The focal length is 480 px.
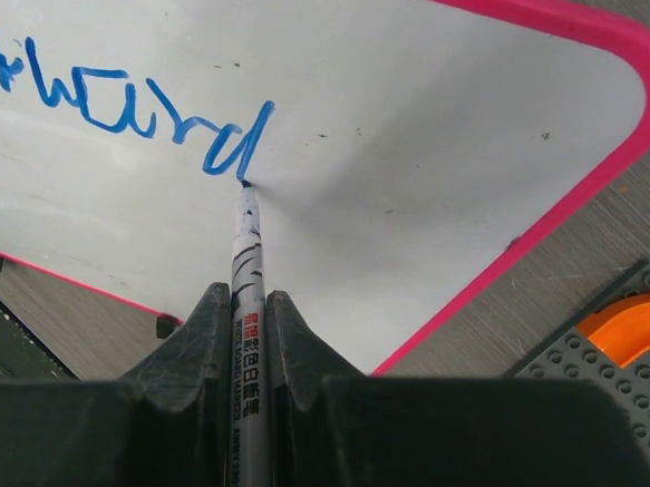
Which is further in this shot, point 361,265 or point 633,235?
point 633,235

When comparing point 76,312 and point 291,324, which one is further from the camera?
point 76,312

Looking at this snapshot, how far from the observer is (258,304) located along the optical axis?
126 mm

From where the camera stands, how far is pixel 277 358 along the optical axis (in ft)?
0.311

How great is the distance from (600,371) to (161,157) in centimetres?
33.4

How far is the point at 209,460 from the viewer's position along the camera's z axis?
0.076m

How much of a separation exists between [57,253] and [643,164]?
0.403m

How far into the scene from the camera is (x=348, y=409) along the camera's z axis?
37 mm

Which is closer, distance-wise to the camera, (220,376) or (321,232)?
(220,376)

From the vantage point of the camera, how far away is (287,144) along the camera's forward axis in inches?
6.83

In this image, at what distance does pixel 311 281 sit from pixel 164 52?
0.138 m

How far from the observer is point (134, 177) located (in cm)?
21.7

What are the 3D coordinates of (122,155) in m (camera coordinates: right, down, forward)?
(-0.090, -0.039, 0.205)

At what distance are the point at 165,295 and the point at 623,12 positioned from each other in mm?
347

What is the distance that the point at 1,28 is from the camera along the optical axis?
158 mm

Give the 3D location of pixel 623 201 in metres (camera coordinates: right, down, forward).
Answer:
(0.197, -0.028, 0.349)

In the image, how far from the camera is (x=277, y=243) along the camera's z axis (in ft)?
0.748

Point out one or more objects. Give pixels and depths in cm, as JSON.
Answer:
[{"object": "marker", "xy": [248, 245], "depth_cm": 14.9}]
